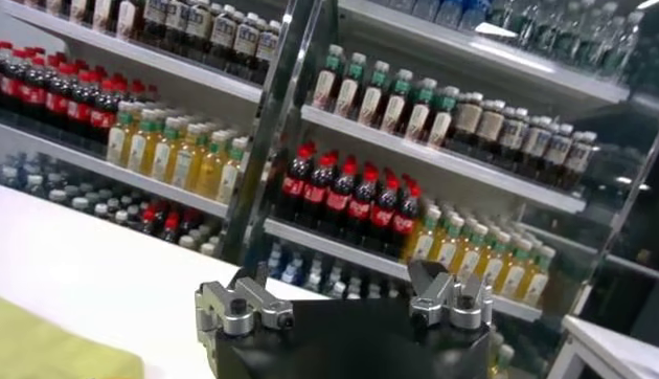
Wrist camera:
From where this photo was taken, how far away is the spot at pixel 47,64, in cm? Approximately 108.3 centimeters
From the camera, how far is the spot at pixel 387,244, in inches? Approximately 42.6 inches
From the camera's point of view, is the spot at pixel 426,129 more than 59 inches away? No
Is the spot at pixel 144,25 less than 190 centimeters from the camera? Yes
